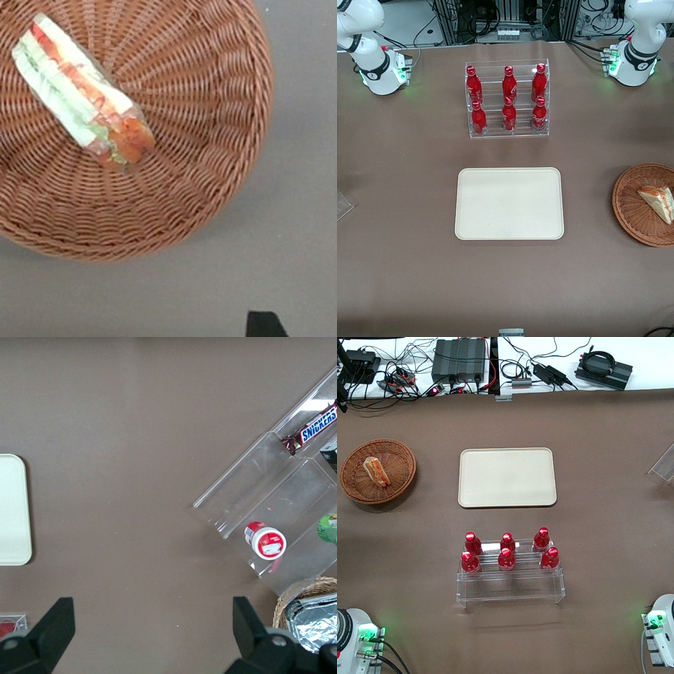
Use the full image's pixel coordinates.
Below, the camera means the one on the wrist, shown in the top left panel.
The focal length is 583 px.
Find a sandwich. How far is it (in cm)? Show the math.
Pixel: (80, 93)
Edge pixels: (57, 116), (102, 72)
Size in the image = sqrt((102 - 57)^2 + (116 - 72)^2) = 63 px
Actual size: about 4.7 cm
Depth = focal length * actual size / size in the image = 583 * 4.7 / 63 = 43.5 cm
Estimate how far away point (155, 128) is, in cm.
52.3
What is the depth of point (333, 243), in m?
0.563
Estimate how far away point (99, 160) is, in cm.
53.4
